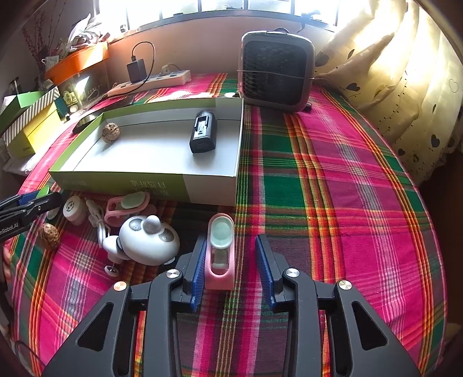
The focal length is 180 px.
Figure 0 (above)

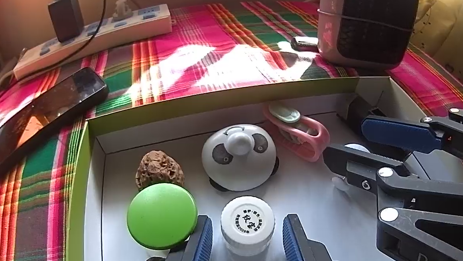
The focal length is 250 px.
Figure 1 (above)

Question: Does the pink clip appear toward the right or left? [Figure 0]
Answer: Left

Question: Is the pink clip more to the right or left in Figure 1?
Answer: Right

